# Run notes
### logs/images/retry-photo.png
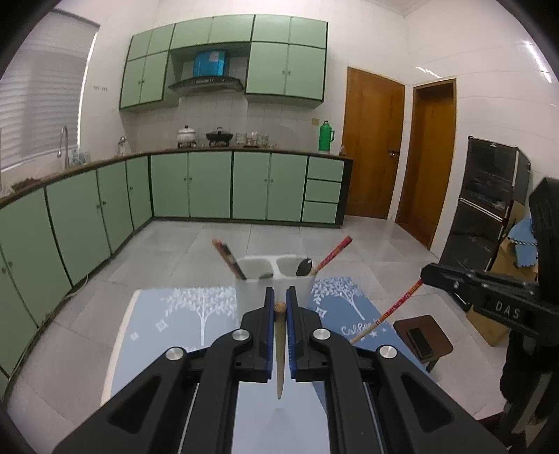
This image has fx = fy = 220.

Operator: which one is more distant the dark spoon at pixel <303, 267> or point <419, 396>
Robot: The dark spoon at pixel <303, 267>
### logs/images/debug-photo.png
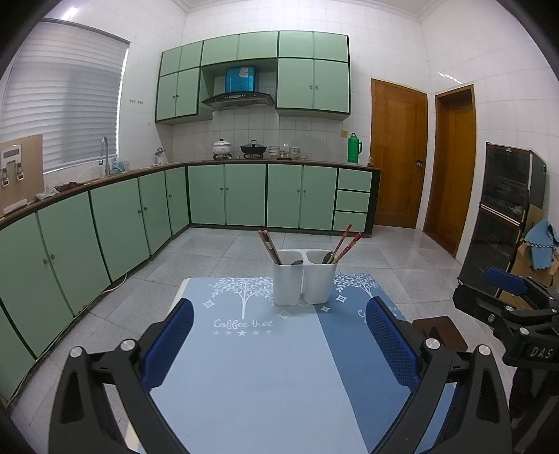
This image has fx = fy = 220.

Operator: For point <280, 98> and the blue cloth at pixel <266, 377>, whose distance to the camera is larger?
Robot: Point <280, 98>
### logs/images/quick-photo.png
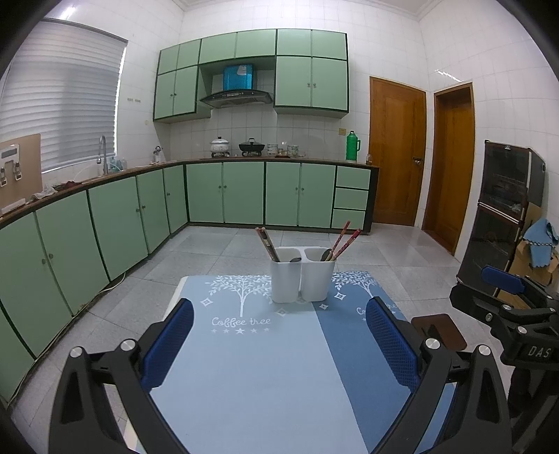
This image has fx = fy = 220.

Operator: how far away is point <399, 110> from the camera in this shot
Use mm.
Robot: ~2156 millimetres
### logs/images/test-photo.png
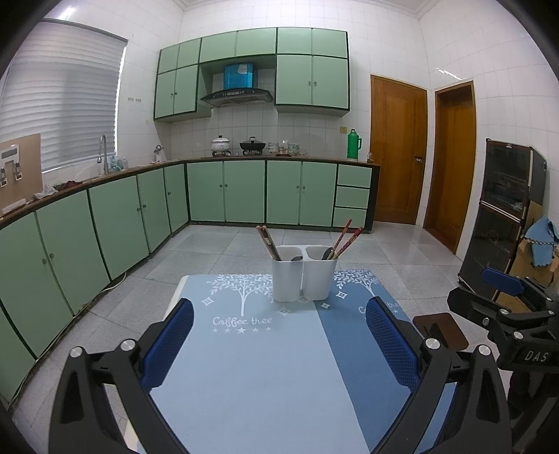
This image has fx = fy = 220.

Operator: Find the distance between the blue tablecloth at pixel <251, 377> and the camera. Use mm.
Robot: ~314 millimetres
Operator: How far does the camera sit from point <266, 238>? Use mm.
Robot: ~409 millimetres
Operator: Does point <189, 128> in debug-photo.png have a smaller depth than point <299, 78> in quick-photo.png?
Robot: No
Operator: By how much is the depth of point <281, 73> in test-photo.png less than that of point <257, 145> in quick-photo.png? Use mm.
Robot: 465 millimetres
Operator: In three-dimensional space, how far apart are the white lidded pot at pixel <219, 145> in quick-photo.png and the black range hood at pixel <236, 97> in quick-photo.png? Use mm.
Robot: ~594 millimetres
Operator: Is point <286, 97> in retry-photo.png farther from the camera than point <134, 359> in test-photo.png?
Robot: Yes
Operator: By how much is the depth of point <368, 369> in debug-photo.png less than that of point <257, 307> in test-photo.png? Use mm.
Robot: 163 millimetres
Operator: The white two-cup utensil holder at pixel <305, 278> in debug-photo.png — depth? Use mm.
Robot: ~493 millimetres
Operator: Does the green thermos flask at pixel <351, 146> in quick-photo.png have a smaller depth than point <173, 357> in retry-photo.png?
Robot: No
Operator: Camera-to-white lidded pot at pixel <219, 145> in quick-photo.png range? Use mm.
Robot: ~2266 millimetres
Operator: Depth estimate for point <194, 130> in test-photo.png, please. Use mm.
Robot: ~2511 millimetres
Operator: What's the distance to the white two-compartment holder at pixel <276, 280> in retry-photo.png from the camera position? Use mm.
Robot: ~363 millimetres
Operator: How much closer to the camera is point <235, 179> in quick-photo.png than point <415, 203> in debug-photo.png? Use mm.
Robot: 404 millimetres
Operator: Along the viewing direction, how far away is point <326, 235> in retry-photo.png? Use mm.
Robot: ~2124 millimetres
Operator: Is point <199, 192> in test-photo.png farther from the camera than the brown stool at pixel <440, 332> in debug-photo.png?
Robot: Yes
